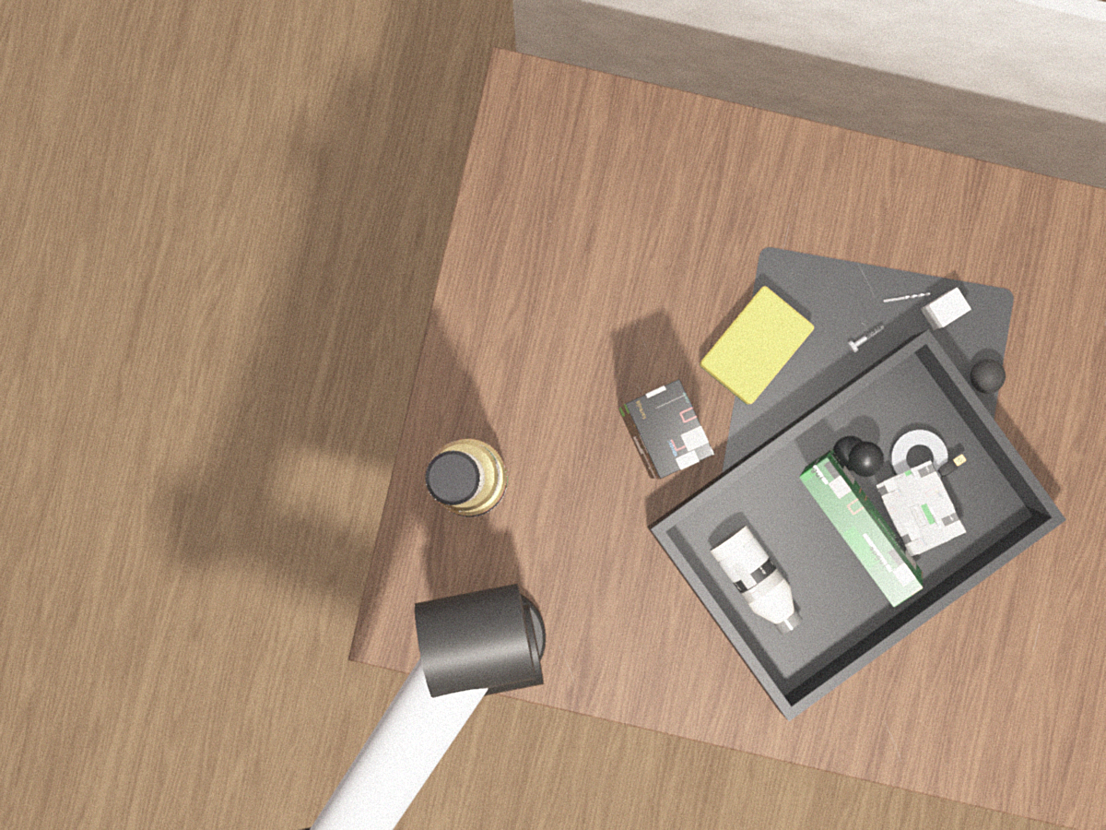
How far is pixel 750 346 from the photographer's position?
1.833m

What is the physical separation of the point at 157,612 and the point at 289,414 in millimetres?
395

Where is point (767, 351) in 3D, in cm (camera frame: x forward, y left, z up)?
(183.3, -24.3, 7.2)

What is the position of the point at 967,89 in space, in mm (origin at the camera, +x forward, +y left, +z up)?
(2065, -530, 415)

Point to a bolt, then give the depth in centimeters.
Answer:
(864,338), 185.8 centimeters

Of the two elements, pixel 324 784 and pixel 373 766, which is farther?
pixel 324 784

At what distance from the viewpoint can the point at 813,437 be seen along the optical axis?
73.26 inches

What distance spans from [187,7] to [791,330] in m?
1.382

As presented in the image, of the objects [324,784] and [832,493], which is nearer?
[832,493]

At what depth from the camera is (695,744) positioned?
2.682 meters

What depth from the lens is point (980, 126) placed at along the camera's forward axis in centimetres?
222.2

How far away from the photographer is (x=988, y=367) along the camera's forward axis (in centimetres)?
183.1

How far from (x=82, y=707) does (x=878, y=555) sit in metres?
1.503

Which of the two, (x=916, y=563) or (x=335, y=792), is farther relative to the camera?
(x=916, y=563)

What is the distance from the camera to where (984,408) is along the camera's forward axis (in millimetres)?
1791

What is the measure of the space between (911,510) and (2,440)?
158.7cm

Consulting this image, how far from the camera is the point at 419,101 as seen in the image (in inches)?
106.85

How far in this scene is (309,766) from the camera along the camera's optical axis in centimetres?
267.5
